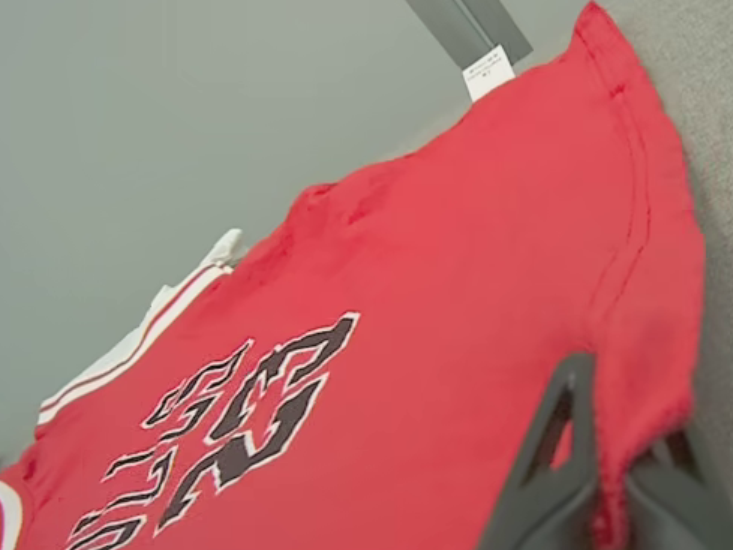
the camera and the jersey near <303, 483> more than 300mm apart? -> nope
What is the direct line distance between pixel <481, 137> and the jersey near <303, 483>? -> about 16.3cm
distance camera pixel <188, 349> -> about 38.7cm
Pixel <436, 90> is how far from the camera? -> about 65.0cm
